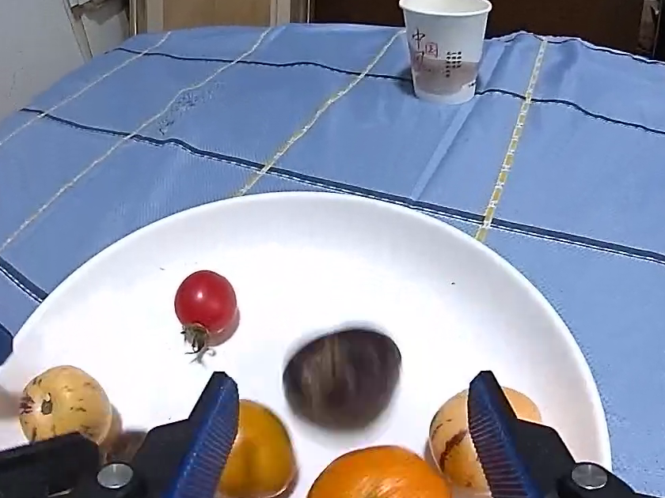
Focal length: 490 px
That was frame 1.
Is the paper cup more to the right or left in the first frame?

right

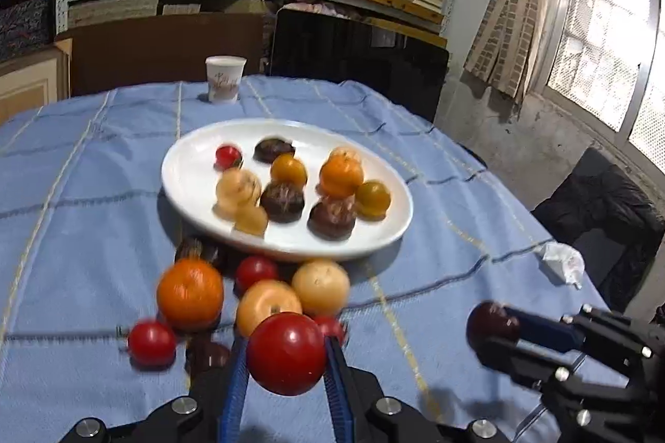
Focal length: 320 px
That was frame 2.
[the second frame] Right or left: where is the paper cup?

left

